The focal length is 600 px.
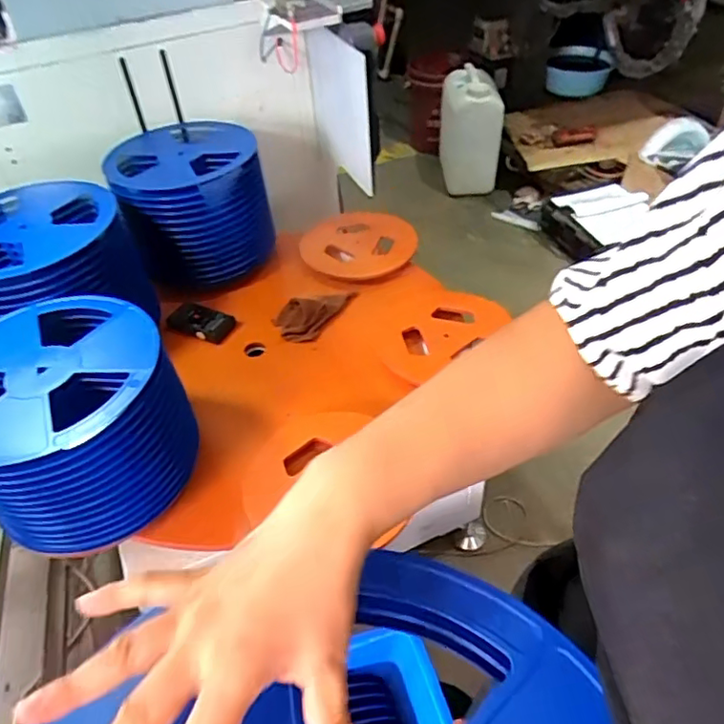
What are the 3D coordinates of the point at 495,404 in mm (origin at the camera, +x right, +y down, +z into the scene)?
(73, 23, 328)

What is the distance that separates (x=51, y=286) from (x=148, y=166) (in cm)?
38.1

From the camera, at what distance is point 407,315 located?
1.223 meters

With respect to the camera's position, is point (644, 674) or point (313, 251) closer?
point (644, 674)

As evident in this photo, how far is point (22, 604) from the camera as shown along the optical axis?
127.5cm

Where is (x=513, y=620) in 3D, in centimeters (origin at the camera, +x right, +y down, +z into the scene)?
(8.3, 14.2, 32.8)

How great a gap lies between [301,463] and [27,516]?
1.296 ft

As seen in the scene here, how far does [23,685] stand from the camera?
1233mm

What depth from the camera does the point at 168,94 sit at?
142.4cm

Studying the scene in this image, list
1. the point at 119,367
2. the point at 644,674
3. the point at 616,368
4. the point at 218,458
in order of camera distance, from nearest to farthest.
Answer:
the point at 644,674 < the point at 616,368 < the point at 119,367 < the point at 218,458

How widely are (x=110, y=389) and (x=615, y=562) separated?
0.759 m

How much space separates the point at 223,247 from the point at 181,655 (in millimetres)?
1140

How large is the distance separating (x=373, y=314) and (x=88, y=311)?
0.548 meters

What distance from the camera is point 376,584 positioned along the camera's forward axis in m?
0.350

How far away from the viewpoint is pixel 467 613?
0.336 metres

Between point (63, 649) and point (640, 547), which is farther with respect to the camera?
point (63, 649)

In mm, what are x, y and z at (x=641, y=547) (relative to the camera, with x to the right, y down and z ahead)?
(116, 77, 249)

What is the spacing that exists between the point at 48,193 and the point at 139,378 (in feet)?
2.101

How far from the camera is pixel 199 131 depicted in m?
1.361

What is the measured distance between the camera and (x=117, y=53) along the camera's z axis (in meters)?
1.327

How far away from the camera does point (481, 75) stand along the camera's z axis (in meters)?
2.533

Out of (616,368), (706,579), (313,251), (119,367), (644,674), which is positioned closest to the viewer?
(706,579)

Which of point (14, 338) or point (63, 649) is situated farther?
point (63, 649)
